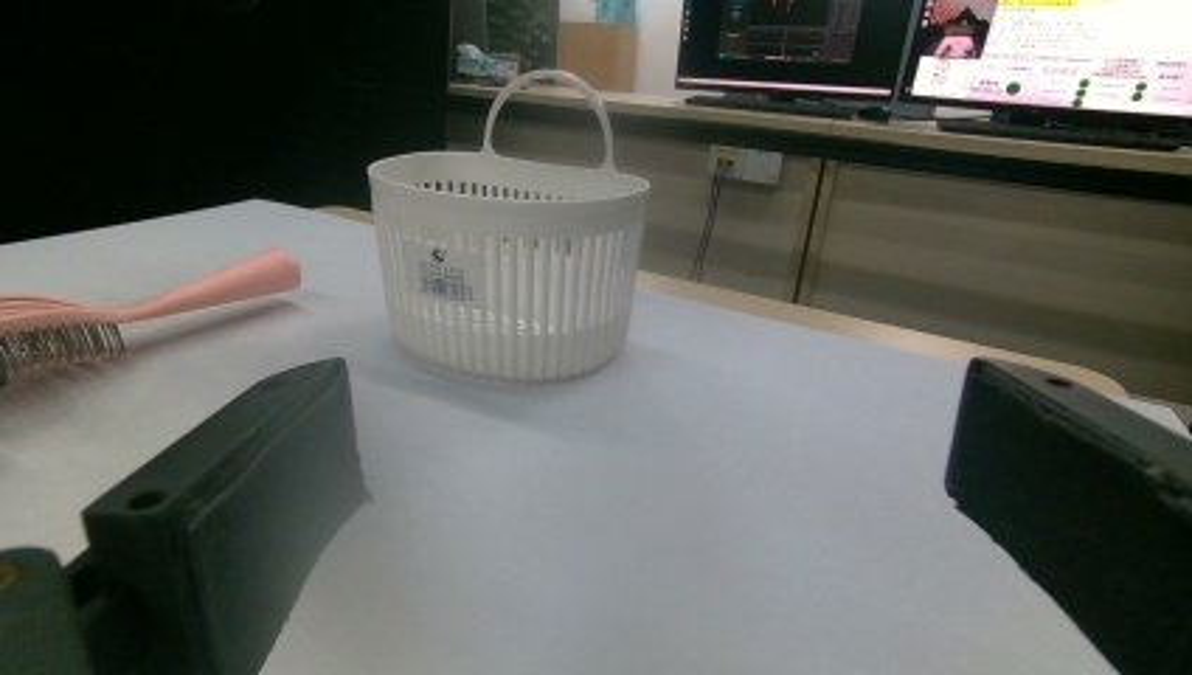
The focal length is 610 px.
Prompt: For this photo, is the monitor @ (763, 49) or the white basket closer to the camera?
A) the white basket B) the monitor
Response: A) the white basket

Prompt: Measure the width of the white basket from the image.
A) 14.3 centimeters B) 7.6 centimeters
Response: A) 14.3 centimeters

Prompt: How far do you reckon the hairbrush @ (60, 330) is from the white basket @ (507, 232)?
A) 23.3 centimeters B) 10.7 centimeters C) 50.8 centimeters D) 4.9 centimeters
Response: A) 23.3 centimeters

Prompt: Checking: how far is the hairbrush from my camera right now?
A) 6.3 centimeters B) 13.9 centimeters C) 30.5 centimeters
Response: C) 30.5 centimeters

